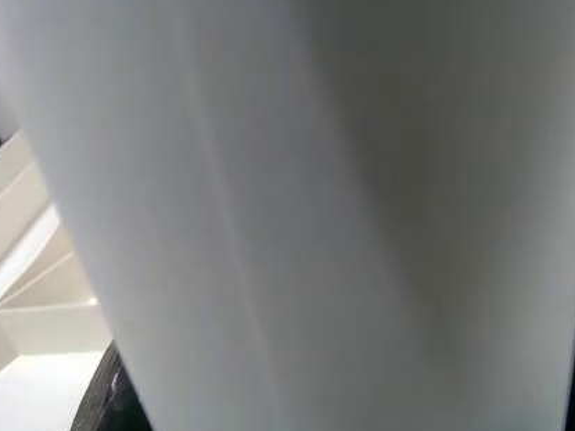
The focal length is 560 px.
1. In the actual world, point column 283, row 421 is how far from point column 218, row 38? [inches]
~1.6 in
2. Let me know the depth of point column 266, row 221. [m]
~0.051 m
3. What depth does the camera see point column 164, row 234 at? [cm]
~5.3 cm
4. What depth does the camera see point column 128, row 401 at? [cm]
~6.7 cm
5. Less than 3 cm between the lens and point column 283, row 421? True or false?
False
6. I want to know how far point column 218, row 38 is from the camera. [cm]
~4.4 cm
